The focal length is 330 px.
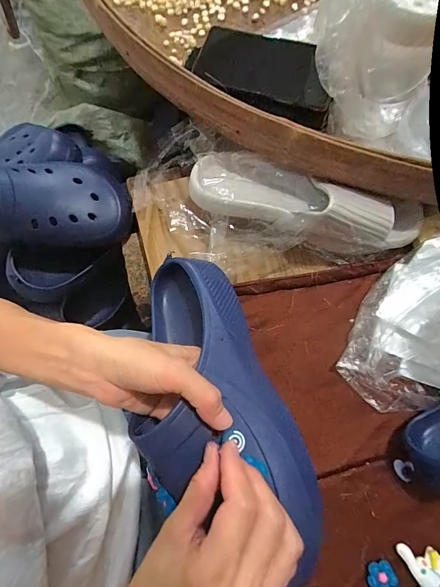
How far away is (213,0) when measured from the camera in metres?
0.483

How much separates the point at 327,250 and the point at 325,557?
0.315 meters

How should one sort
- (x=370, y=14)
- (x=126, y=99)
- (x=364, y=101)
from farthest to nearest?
(x=126, y=99), (x=364, y=101), (x=370, y=14)

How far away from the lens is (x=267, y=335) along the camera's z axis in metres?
0.373

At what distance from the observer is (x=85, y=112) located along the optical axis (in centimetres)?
86.0

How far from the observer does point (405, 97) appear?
354 millimetres

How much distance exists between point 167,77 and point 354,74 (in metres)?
0.195

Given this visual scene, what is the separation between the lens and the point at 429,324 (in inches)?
14.18

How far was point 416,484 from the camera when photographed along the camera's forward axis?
32.2cm

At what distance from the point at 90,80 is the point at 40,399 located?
3.620ft

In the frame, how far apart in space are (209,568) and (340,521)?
0.207m

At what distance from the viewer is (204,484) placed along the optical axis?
21.8cm

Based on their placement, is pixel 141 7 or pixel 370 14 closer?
pixel 370 14

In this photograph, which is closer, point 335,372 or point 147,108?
point 335,372

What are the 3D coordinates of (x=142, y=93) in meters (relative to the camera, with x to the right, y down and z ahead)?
(-0.263, -0.677, 1.111)

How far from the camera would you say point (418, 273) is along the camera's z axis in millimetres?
364

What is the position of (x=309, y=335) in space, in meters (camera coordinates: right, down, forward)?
(0.103, 0.048, 0.377)

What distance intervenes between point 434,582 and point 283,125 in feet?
1.451

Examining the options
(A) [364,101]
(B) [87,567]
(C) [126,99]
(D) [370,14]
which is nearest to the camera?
(D) [370,14]

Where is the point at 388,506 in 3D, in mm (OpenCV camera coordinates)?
(165, 209, 322)

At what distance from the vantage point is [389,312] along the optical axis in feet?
1.174

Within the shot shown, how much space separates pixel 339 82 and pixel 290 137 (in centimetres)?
9.1

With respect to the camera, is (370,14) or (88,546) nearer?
(370,14)
